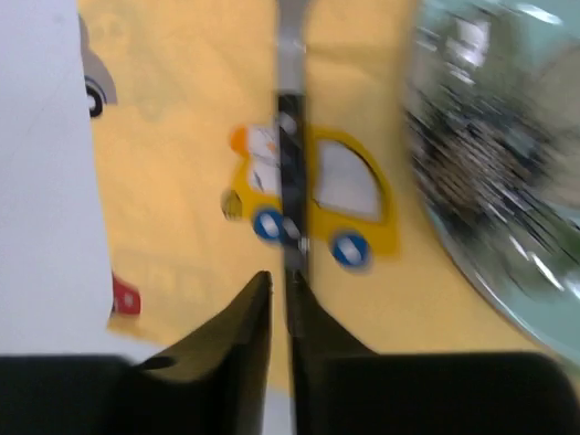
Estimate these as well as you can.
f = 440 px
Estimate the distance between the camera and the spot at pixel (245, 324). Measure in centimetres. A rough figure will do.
10cm.
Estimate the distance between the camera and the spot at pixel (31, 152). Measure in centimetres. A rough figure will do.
29cm.
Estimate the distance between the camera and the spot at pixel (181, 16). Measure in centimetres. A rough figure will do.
21cm.
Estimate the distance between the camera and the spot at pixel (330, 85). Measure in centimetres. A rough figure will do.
19cm.
